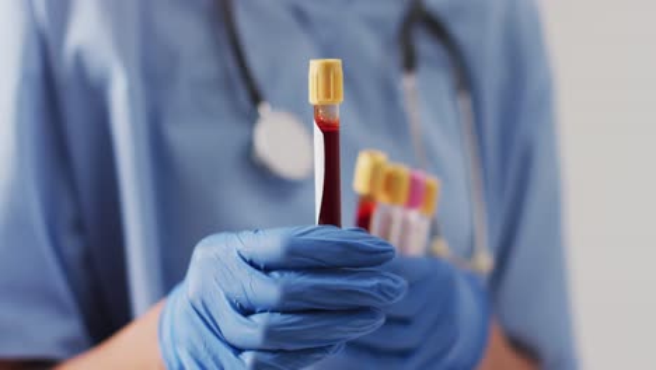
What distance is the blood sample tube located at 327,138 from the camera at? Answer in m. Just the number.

0.515

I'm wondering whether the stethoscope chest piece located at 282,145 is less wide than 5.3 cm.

Yes

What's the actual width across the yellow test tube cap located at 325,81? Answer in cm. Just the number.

1.5

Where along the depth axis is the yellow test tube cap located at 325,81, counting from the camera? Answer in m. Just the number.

0.502

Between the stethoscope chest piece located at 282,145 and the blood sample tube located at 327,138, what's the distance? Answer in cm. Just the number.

20.6

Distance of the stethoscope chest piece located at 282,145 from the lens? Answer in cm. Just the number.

71.9

